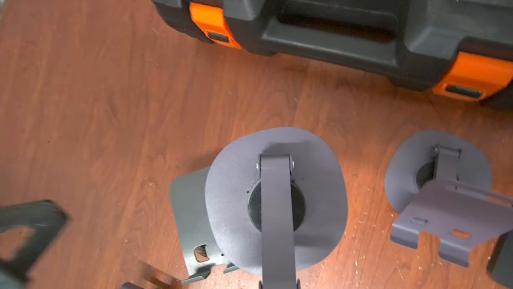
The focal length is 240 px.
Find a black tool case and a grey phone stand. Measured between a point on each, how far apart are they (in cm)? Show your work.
Black tool case: at (386, 15), depth ≈ 19.8 cm
Grey phone stand: at (444, 202), depth ≈ 15.8 cm
Offset in the image plane ≈ 13.8 cm
Depth offset = 19.8 − 15.8 = 4.0 cm
Straight-line distance = √(offset in the image plane² + depth offset²) = √(13.8² + 4.0²) = 14.4 cm
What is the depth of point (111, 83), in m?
0.32
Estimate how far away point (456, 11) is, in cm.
15.8
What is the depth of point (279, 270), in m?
0.10
